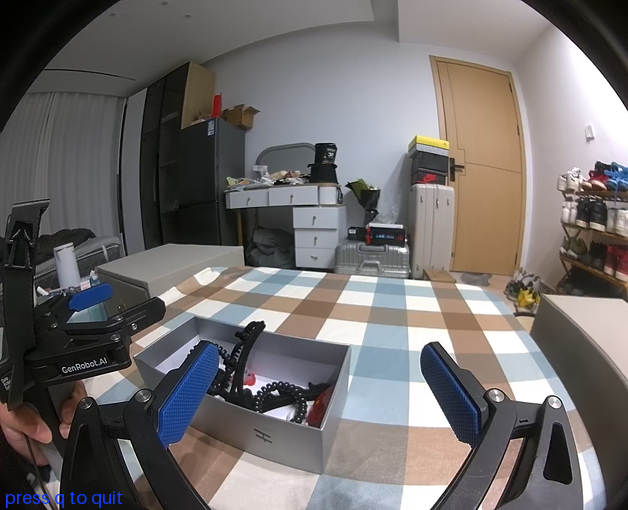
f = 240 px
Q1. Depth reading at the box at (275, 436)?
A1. 5.1 inches

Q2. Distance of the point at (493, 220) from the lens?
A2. 69.6 inches

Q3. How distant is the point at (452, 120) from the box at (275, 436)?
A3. 94.6 inches

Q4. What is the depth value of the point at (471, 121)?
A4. 61.1 inches

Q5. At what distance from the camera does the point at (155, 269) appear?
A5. 19.8 inches

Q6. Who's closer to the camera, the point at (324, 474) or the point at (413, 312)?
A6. the point at (324, 474)

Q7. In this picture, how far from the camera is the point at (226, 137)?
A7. 71.4 inches

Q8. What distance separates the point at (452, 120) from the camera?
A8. 63.1 inches

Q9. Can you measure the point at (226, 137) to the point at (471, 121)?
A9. 87.7 inches

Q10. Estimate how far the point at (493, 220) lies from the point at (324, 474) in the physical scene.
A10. 92.8 inches

